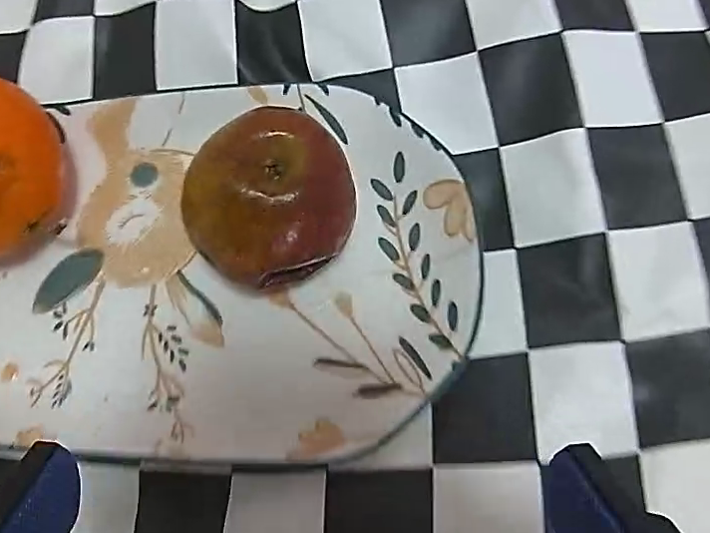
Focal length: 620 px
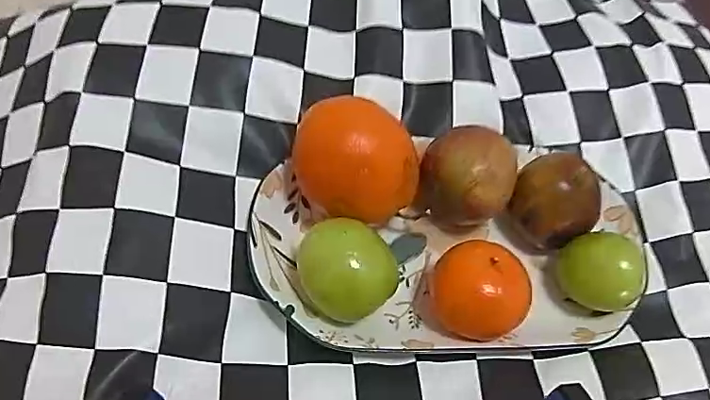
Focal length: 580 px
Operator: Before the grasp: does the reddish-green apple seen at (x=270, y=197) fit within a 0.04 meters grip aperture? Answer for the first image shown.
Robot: No
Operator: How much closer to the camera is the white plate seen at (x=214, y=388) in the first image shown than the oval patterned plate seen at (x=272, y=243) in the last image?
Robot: 0.124 meters
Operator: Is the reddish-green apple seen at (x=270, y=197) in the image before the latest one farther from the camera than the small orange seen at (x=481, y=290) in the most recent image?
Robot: No
